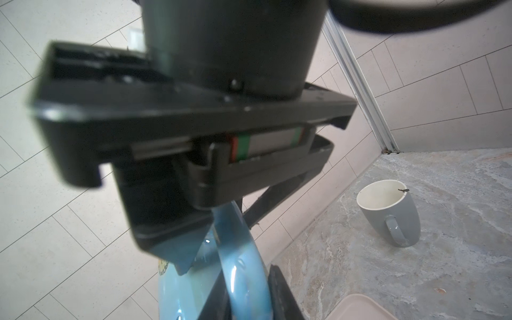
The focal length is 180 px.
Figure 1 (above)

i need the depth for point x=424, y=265 29.4 centimetres
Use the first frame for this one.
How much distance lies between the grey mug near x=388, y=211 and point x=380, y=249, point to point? 10.7 centimetres
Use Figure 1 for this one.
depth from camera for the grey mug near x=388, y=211 30.2 centimetres
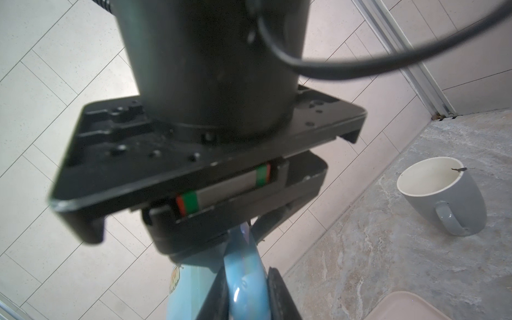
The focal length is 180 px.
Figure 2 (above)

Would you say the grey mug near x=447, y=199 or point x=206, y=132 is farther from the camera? the grey mug near x=447, y=199
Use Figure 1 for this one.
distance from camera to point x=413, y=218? 30.7 centimetres
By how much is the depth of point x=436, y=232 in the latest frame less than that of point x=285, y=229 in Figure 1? 23.9 centimetres
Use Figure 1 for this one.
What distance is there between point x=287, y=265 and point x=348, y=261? 15.9 centimetres
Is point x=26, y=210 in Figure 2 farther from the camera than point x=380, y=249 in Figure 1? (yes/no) yes
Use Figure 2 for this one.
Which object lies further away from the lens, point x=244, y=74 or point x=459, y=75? point x=459, y=75
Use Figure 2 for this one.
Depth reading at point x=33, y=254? 43.7 centimetres
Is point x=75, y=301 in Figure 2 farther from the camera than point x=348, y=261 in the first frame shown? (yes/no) yes
